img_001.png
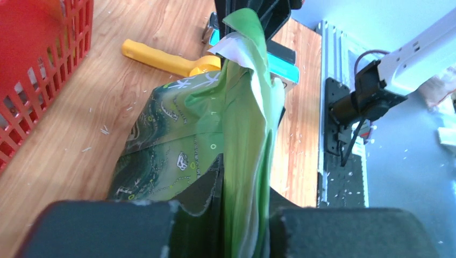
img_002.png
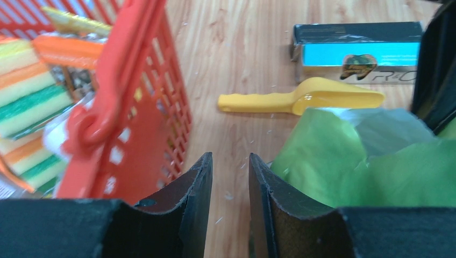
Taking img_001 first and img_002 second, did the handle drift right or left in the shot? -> right
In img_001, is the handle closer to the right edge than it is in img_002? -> no
